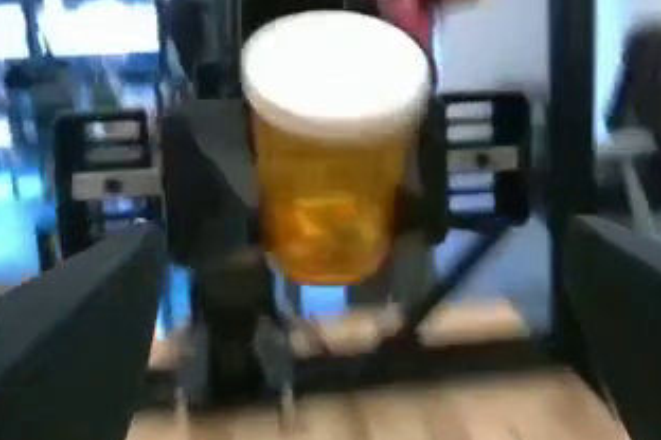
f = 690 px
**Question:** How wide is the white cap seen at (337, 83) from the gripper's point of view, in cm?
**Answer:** 4.3 cm

